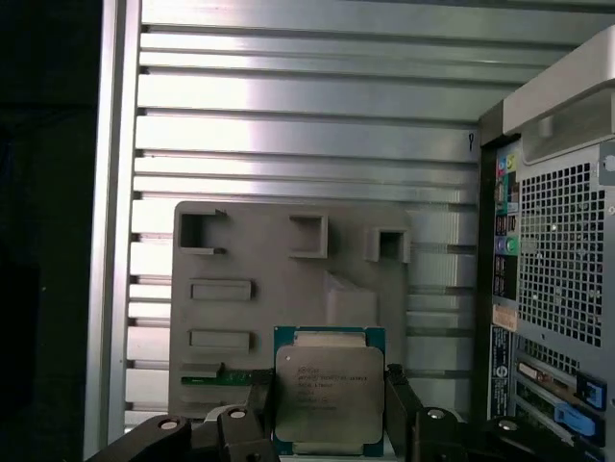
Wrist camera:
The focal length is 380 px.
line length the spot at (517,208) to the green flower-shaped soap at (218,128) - No green flower-shaped soap in view
